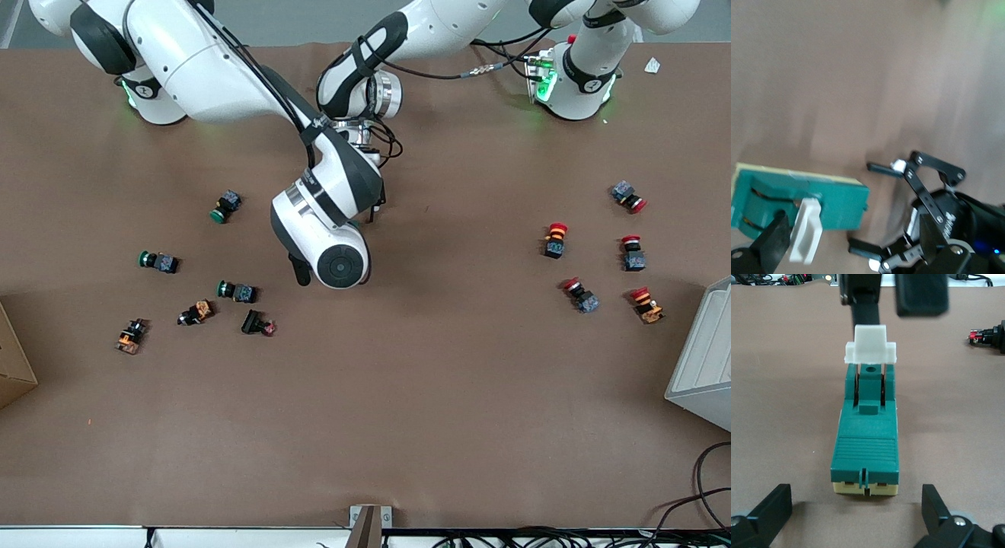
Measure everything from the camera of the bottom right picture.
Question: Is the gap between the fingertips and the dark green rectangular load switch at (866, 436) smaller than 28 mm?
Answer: No.

